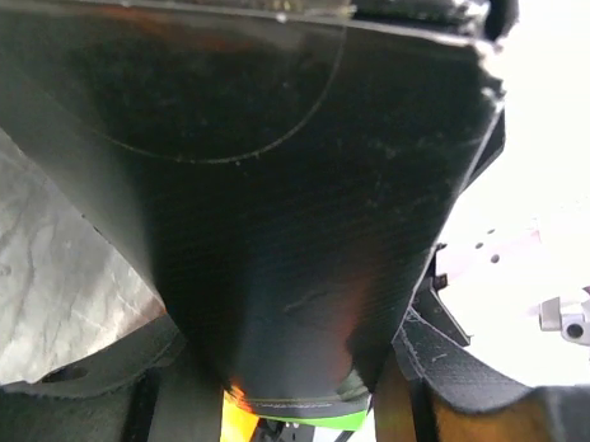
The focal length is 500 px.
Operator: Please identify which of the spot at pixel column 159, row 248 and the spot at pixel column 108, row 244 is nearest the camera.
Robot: spot at pixel column 159, row 248
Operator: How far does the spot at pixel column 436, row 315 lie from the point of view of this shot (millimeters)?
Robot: 371
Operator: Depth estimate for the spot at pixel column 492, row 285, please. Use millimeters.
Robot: 348
